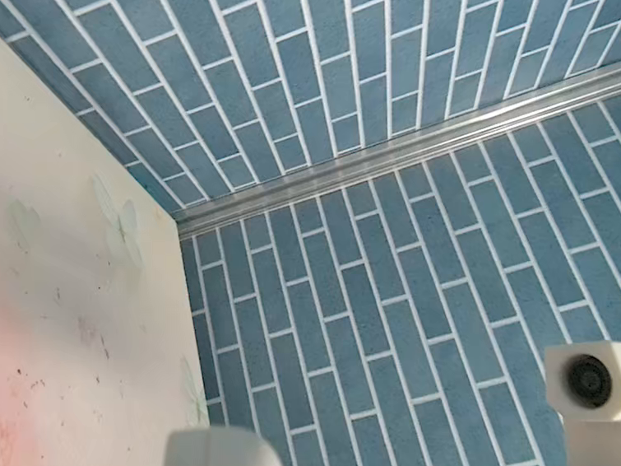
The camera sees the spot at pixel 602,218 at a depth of 78.5 cm.
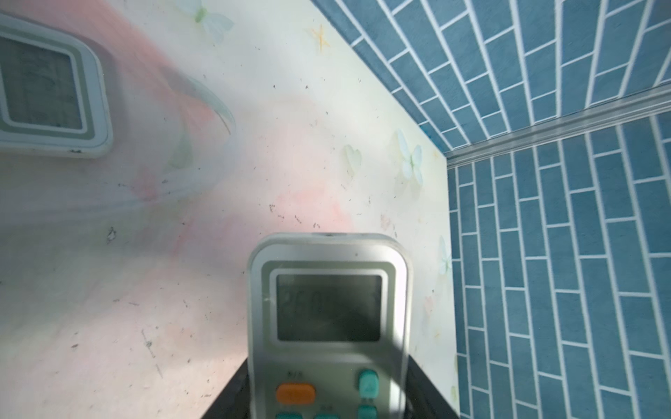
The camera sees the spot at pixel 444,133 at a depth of 56.6 cm.
